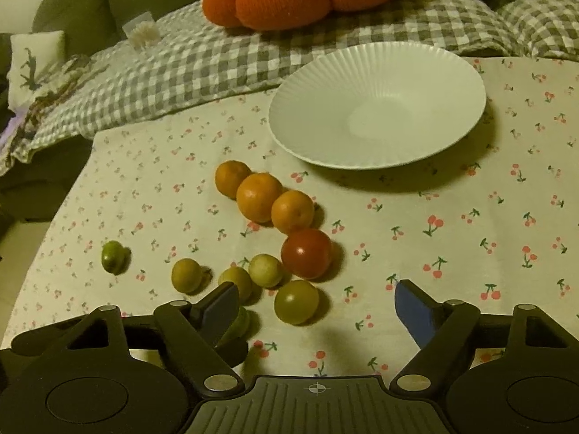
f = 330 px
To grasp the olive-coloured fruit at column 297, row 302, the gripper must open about 3 cm.
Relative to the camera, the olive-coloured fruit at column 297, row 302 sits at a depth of 21 cm.
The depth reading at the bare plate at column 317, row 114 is 33 cm.
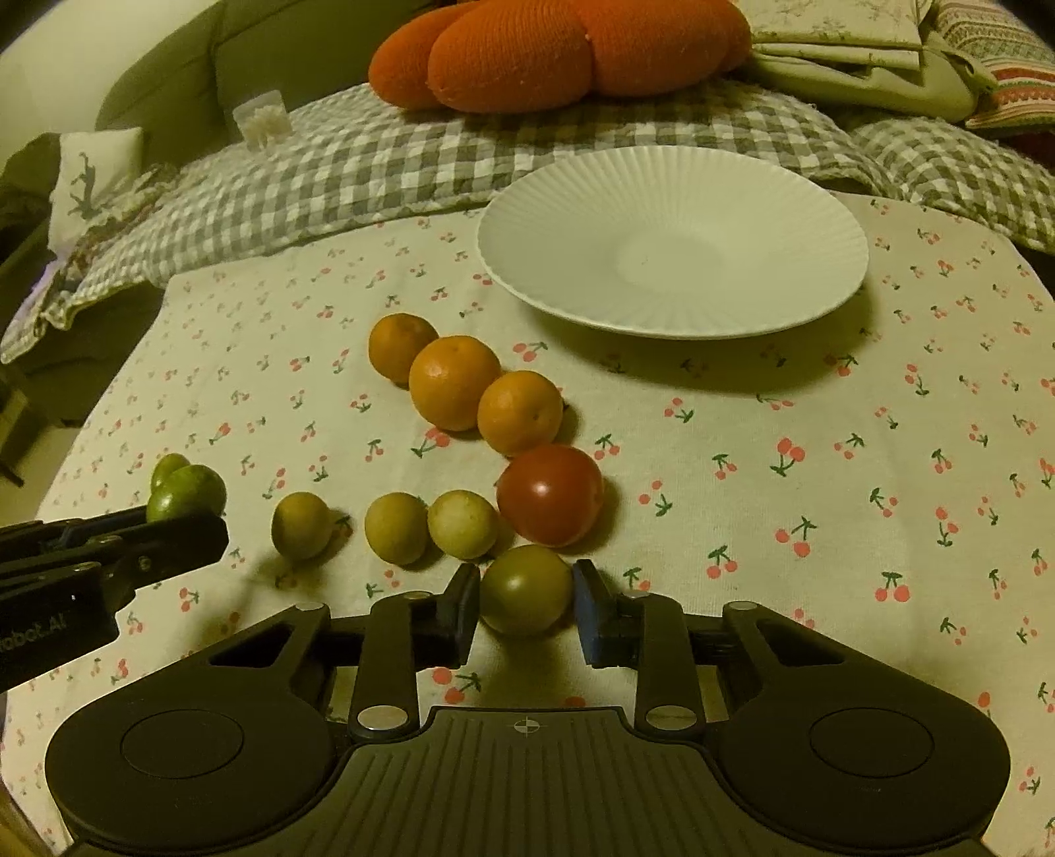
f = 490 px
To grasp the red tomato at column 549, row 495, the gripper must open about 4 cm.
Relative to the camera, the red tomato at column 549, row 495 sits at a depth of 17 cm.
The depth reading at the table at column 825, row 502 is 16 cm.
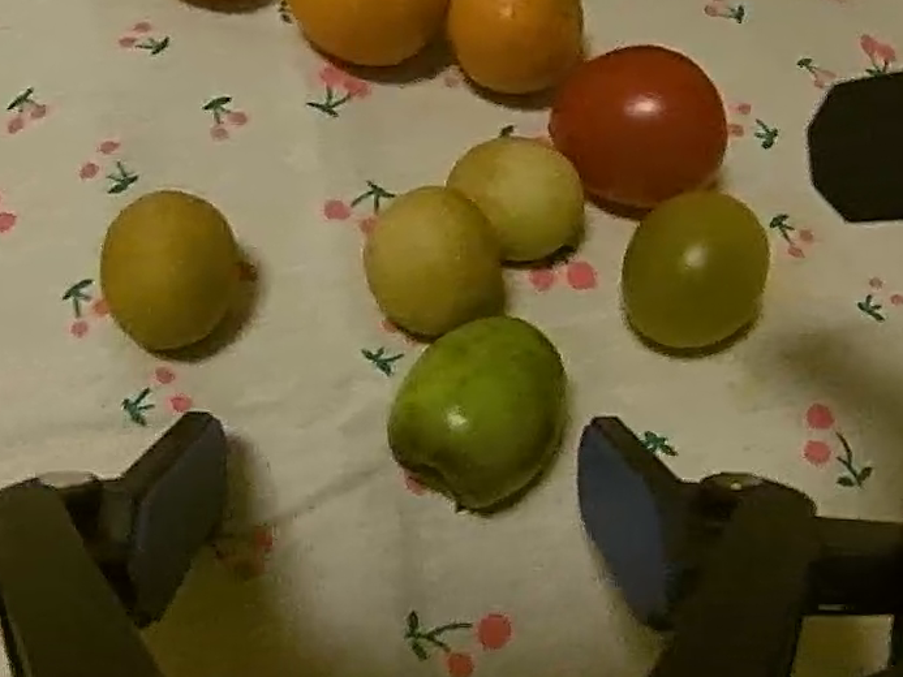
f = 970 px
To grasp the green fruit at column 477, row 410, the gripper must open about 3 cm.
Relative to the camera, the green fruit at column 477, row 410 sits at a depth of 15 cm.
